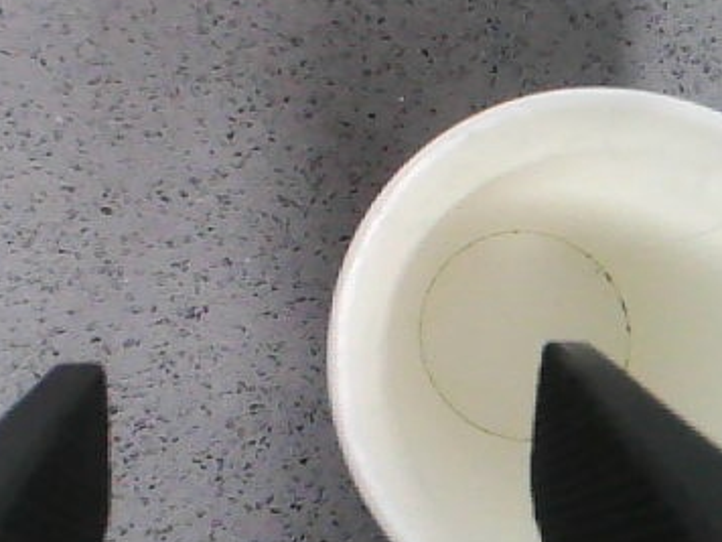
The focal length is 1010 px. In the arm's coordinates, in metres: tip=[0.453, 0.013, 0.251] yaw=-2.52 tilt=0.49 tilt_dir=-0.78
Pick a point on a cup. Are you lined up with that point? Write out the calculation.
Cup: at (633, 224)
Where the gripper would land: (338, 373)
Offset right in the picture ≈ 0.063 m
Offset up in the picture ≈ 0.029 m
Picture right, in the arm's axes = (cos(yaw), sin(yaw)) = (cos(-2.52), sin(-2.52)) = (-0.813, -0.582)
Picture up, in the arm's axes = (-sin(yaw), cos(yaw)) = (0.582, -0.813)
Move = offset right · picture right + offset up · picture up = 0.063 · (-0.813, -0.582) + 0.029 · (0.582, -0.813) = (-0.034, -0.060) m
Goal = tip + move = (0.453, 0.013) + (-0.034, -0.060) = (0.419, -0.047) m
Distance to move = √((-0.034)² + (-0.060)²) = 0.069 m
Lined up (within 0.02 m)? 0.069 ≥ 0.02, so no
